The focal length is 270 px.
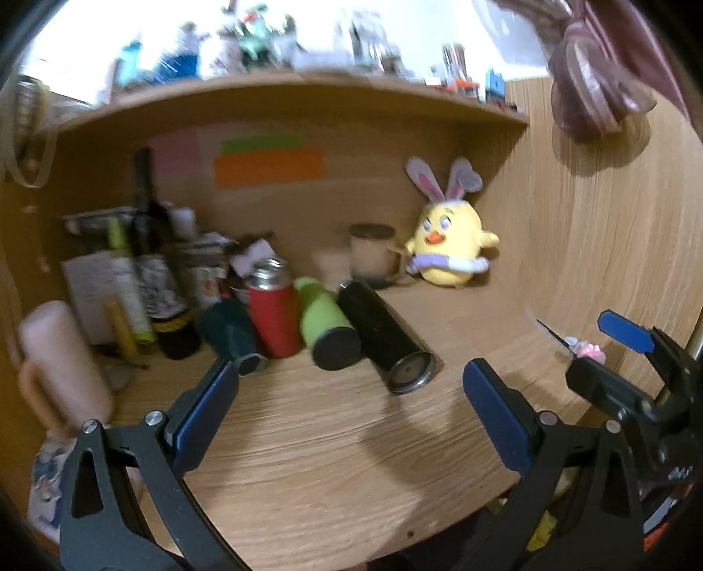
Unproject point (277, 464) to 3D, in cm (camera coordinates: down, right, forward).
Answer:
(17.1, -6.9, 20.9)

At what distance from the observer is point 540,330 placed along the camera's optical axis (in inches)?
15.71

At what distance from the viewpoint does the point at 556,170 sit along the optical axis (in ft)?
1.127

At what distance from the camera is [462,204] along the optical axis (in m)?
0.508

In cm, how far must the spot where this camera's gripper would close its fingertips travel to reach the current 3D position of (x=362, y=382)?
20.8

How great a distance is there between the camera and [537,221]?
412mm

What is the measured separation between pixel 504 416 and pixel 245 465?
0.240 m

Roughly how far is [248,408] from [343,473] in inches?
5.27

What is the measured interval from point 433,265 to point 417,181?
7.91 inches

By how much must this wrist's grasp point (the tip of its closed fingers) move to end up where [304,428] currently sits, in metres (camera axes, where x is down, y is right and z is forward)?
(0.116, -0.048, 0.123)

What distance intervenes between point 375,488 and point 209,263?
370 mm

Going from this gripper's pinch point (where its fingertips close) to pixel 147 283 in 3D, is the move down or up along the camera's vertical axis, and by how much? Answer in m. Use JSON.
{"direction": "up", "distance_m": 0.037}

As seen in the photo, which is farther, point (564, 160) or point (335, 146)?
point (335, 146)

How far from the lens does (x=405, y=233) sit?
616 mm

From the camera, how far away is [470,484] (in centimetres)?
17.9

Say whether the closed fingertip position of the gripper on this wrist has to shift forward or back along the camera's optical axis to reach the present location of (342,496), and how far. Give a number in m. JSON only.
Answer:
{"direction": "forward", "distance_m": 0.051}

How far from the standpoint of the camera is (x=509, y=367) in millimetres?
323

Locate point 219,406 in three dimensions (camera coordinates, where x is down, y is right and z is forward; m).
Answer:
(0.043, -0.047, 0.082)

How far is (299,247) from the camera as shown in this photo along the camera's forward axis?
545 millimetres

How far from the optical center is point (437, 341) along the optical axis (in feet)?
1.293

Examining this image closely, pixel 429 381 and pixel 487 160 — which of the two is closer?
pixel 429 381

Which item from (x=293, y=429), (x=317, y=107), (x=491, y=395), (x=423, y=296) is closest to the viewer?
(x=491, y=395)

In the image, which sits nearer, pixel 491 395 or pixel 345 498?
pixel 491 395

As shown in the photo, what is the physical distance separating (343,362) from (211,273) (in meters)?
0.242

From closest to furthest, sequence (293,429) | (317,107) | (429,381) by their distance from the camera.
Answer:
(293,429) → (429,381) → (317,107)

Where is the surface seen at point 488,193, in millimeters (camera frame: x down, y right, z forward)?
(-205, 306, 515)

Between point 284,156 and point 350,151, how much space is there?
5.28 inches
